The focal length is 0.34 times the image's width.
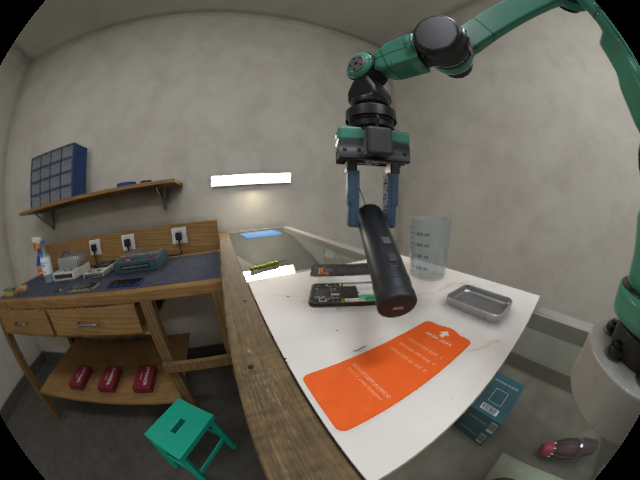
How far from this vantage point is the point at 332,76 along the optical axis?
128.7 centimetres

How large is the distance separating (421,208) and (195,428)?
1.79 meters

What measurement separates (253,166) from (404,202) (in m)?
1.17

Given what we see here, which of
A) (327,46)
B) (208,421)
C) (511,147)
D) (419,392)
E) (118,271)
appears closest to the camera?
(419,392)

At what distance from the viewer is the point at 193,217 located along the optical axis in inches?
42.36

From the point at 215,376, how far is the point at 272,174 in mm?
1247

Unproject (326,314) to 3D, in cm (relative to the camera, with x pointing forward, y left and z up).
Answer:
(27.5, -0.8, -9.7)

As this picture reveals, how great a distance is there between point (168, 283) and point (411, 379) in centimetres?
73.3

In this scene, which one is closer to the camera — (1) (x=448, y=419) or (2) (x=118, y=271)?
(1) (x=448, y=419)

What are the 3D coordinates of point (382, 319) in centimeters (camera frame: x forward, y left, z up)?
(25.3, -7.7, -9.8)

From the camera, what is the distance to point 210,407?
0.78 meters

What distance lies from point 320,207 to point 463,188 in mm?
945

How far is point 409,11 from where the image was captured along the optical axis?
87.2cm

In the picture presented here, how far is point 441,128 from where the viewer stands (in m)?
1.21

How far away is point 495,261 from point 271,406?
4.544 ft

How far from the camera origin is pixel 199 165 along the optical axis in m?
1.04

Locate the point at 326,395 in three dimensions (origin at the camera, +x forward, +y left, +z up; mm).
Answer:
(142, -5, -122)

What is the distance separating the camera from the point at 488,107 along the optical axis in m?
0.86

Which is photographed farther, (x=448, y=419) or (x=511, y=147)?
(x=511, y=147)

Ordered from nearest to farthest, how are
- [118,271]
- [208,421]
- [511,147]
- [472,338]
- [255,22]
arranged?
[472,338] → [208,421] → [118,271] → [511,147] → [255,22]

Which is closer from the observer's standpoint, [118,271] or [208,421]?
[208,421]

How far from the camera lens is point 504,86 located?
709mm

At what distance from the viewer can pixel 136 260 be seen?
67.2 centimetres
